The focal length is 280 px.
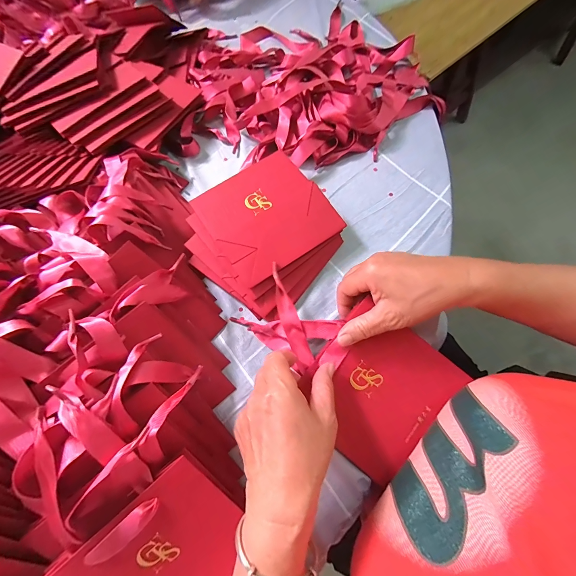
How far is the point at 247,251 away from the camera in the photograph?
1.051ft

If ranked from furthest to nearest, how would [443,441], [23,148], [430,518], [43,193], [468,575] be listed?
[23,148], [43,193], [443,441], [430,518], [468,575]

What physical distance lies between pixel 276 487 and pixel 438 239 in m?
0.32

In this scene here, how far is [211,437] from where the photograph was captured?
0.28 m

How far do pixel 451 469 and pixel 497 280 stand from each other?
0.16m

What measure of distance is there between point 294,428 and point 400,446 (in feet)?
0.45

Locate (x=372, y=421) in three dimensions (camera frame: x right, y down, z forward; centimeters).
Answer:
(8.5, 13.3, 28.2)

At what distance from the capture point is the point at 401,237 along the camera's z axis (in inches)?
14.20

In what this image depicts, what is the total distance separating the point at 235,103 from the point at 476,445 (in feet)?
1.77

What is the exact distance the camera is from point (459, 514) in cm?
19.7

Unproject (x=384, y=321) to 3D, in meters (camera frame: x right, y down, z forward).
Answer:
(0.088, 0.031, 0.260)

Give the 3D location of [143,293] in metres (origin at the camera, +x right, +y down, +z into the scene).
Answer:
(-0.141, 0.005, 0.275)

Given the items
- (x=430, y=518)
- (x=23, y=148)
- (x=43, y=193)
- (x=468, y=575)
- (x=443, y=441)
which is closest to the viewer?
(x=468, y=575)

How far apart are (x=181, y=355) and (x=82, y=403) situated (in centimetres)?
8.5

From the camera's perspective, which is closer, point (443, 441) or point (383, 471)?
point (443, 441)

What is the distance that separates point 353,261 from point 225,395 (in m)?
0.23

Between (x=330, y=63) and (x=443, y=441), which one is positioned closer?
(x=443, y=441)

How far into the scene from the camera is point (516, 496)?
18.0cm

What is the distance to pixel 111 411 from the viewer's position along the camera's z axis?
237 mm

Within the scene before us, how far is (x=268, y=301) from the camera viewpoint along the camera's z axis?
1.078 feet

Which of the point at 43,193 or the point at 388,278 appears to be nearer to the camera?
the point at 388,278

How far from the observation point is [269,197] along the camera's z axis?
34.9cm

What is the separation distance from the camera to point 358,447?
278 millimetres
